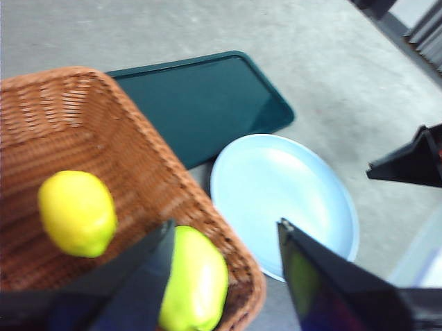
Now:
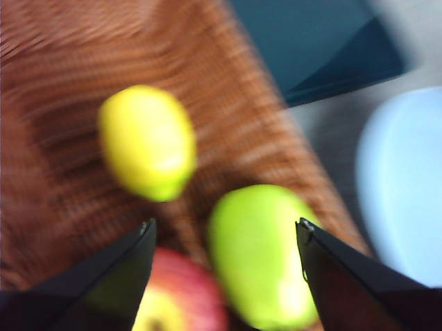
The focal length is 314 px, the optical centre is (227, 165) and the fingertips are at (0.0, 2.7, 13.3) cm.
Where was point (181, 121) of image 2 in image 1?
[103, 191]
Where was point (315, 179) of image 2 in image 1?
[217, 215]
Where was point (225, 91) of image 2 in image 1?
[141, 160]
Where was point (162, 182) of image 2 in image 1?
[92, 239]
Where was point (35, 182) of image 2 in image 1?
out of view
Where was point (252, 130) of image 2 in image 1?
[167, 185]
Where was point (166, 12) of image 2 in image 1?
[89, 107]
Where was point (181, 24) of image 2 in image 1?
[101, 115]
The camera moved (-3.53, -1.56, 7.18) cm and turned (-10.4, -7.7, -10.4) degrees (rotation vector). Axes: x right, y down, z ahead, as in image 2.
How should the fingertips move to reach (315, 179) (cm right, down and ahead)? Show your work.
Same point in image 1: (217, 215)
Lens distortion: small
With the camera's turn undone = (217, 215) rotated by (10.4, 7.7, 10.4) degrees = (255, 159)
Disparity in x = 255 − 315 = -60 px
Pixels from centre = 255 − 227 = 28 px
Depth = (focal length × move right − pixels from centre × move ahead) ÷ disparity = (314 × (-3.53) − 28 × 7.18) ÷ (-60) = (-1108.42 − 201.04) ÷ (-60) = -1309.46 ÷ (-60) = 21.8 cm
Right of the camera = (x − centre x) × depth ÷ focal length = (315 − 227) × 21.8 ÷ 314 = 6.1 cm
Down from the camera = (y − centre y) × depth ÷ focal length = (179 − 165) × 21.8 ÷ 314 = 1.0 cm
Offset = (right, down, depth) − fingertips = (6.1, 1.0, 21.8) − (0.0, 2.7, 13.3) = (6.1, -1.7, 8.5) cm
Between the fingers? no
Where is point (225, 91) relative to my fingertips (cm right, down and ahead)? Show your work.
Same point in image 1: (141, 160)
Lens distortion: small
With the camera's turn undone = (141, 160) rotated by (10.4, 7.7, 10.4) degrees = (191, 92)
Disparity in x = 191 − 225 = -34 px
Pixels from centre = 191 − 227 = -36 px
Depth = (focal length × move right − pixels from centre × move ahead) ÷ disparity = (314 × (-3.53) − (-36) × 7.18) ÷ (-34) = (-1108.42 − (-258.48)) ÷ (-34) = -849.94 ÷ (-34) = 25.0 cm
Right of the camera = (x − centre x) × depth ÷ focal length = (225 − 227) × 25.0 ÷ 314 = -0.2 cm
Down from the camera = (y − centre y) × depth ÷ focal length = (91 − 165) × 25.0 ÷ 314 = -5.9 cm
Offset = (right, down, depth) − fingertips = (-0.2, -5.9, 25.0) − (0.0, 2.7, 13.3) = (-0.2, -8.6, 11.7) cm
Between the fingers? no
